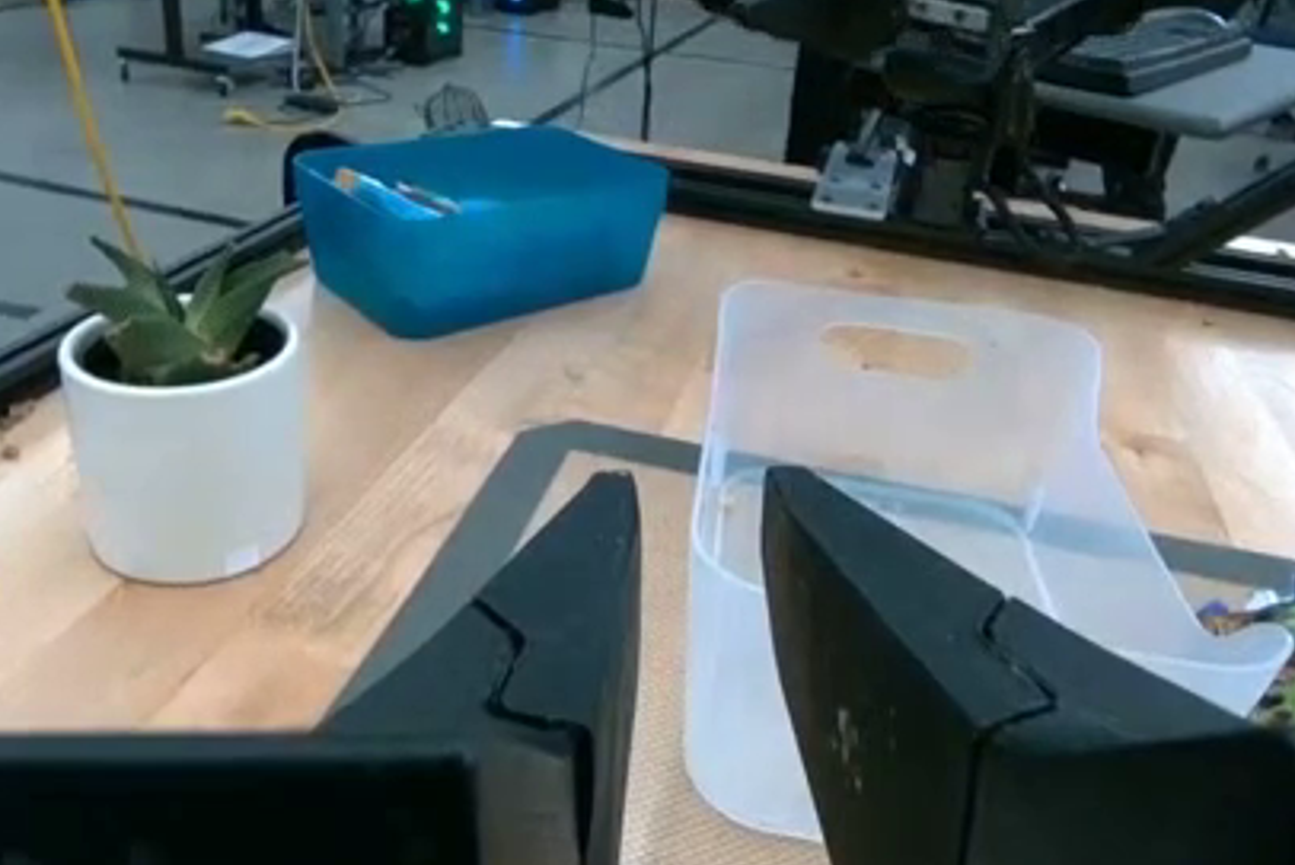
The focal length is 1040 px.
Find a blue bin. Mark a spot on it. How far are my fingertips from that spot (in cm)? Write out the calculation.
Where the fingertips would meet: pixel (694, 500), depth ≈ 11.0 cm
Blue bin: pixel (543, 244), depth ≈ 55.1 cm
Forward = object depth − fingertip depth = 55.1 − 11.0 = 44.1 cm
Right of the fingertips ≈ -3.9 cm
Down from the fingertips ≈ -5.9 cm
Straight-line distance = √(forward² + right² + down²) = √(44.1² + (-3.9)² + (-5.9)²) = 44.7 cm
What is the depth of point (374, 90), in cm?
352.9
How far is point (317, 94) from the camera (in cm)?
355.3
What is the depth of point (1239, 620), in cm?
35.5
